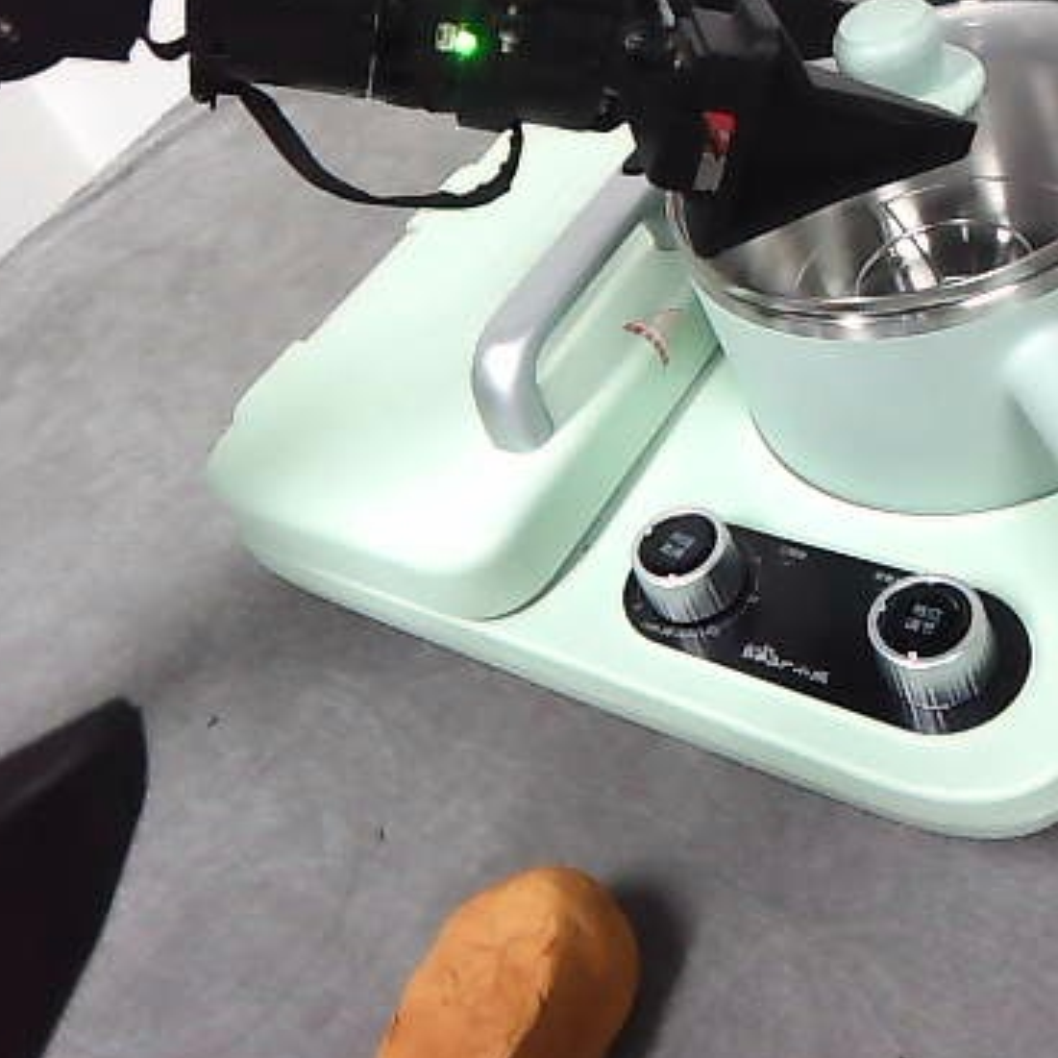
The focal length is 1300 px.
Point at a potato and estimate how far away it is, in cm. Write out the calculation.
Pixel: (508, 998)
Endpoints: (420, 966), (600, 1056)
Size in the image = sqrt((600 - 420)^2 + (1056 - 966)^2) = 201 px
Physical size: about 5.8 cm
Distance from the camera = focal length * physical size / size in the image = 1300 * 5.8 / 201 = 37.5 cm
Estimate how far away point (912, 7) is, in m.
0.376
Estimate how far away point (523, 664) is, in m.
0.453
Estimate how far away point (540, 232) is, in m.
0.543
